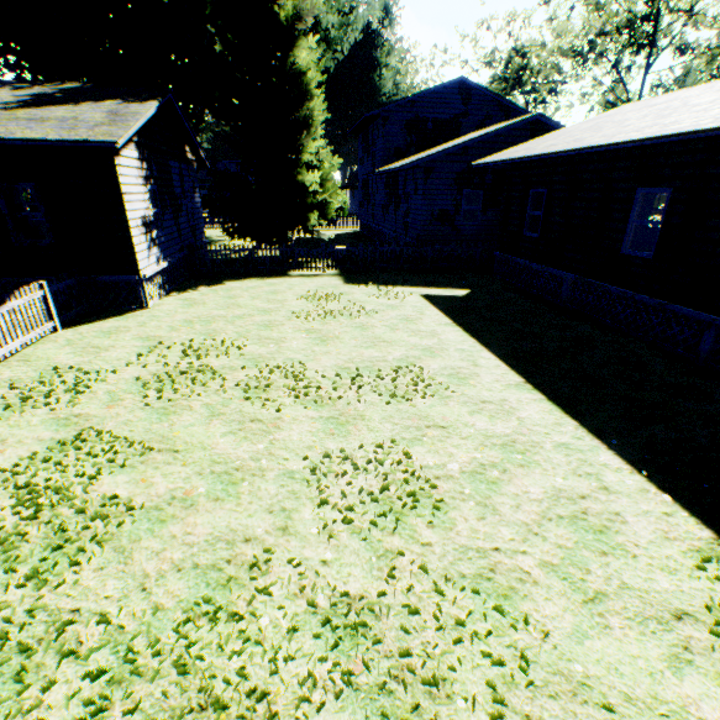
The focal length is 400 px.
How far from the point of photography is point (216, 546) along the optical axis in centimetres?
413

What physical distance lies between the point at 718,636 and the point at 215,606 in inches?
171

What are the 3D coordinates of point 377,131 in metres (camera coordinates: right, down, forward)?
(1.22, -15.91, 28.17)

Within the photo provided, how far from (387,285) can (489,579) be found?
43.2 ft

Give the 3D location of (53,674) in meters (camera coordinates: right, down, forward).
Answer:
(-2.36, 2.43, 3.02)

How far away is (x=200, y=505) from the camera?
4684 millimetres

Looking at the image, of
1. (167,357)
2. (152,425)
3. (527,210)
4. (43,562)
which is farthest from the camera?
(527,210)

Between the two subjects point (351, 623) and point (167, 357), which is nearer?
point (351, 623)

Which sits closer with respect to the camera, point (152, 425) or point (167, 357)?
point (152, 425)

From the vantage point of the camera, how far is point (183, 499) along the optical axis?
188 inches

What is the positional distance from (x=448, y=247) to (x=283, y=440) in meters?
15.5

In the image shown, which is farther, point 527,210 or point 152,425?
point 527,210

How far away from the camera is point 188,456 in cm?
558

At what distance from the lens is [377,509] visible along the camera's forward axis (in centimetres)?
461

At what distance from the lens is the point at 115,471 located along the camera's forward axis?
529 centimetres

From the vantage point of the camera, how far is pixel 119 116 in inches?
451

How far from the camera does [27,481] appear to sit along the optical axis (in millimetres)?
5059

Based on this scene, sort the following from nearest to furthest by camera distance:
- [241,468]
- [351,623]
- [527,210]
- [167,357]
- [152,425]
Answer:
[351,623]
[241,468]
[152,425]
[167,357]
[527,210]

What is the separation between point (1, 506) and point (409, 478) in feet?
16.0

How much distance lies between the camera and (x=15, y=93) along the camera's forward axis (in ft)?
41.9

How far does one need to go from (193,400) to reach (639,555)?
22.2 feet

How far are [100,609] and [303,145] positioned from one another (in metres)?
19.9

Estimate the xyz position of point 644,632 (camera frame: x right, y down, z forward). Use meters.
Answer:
(2.43, 2.34, 3.24)
